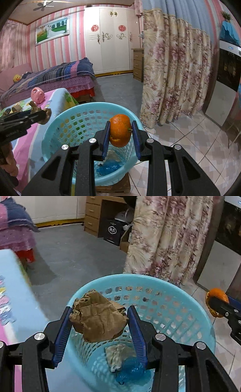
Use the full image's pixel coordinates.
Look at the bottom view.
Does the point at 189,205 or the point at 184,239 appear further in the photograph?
the point at 184,239

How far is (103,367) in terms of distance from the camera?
35.6 centimetres

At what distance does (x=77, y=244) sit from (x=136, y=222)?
1179 millimetres

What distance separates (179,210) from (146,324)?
2.566 feet

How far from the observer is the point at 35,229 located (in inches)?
31.25

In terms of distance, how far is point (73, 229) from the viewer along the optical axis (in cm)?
205.9

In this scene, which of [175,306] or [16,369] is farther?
[175,306]

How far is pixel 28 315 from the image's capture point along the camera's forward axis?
18.6cm

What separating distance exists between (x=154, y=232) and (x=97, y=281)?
46.6cm

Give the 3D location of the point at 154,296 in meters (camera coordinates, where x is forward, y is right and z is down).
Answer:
(0.317, 0.078, 0.005)

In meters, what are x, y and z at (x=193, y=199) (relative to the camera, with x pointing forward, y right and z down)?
(0.658, 0.478, -0.547)

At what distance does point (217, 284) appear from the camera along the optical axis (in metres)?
1.188

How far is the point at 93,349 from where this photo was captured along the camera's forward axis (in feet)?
1.193

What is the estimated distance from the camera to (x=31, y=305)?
205 mm

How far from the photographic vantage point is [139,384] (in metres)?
0.329

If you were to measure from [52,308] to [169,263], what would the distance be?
0.791 meters

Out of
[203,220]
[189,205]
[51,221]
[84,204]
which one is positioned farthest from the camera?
[84,204]
